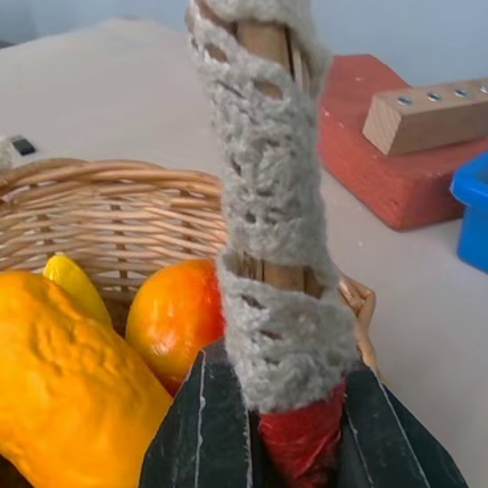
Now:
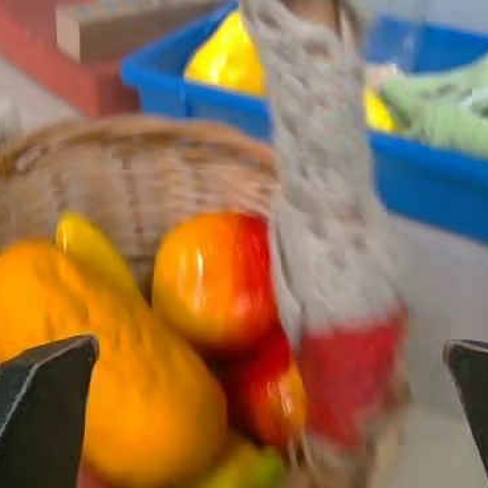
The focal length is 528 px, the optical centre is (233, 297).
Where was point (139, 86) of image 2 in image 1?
[471, 204]
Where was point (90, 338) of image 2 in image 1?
on the gripper
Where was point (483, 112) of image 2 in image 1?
out of view
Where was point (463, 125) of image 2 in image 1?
out of view
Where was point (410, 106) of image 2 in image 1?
out of view
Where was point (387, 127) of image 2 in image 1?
out of view
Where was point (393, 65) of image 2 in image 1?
out of view
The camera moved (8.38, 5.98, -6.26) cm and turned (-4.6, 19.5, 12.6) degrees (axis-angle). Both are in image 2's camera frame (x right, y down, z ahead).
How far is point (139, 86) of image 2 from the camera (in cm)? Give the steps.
In image 1: (471, 204)
Lens distortion: small
Without the rotation = (471, 204) rotated by (4.6, -19.5, -12.6) degrees = (253, 141)
Parallax in x = 253 - 139 = 114 px
Pixels from centre = 253 - 233 = 20 px
Depth = (focal length · move right - pixels from centre · move ahead) / parallax = (528 · 8.38 - 20 · (-6.26)) / 114 = (4424.64 - (-125.2)) / 114 = 4549.84 / 114 = 39.9 cm
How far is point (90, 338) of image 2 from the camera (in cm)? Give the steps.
In image 1: it moves with the camera, so can't triangulate
Depth ≈ 9.9 cm
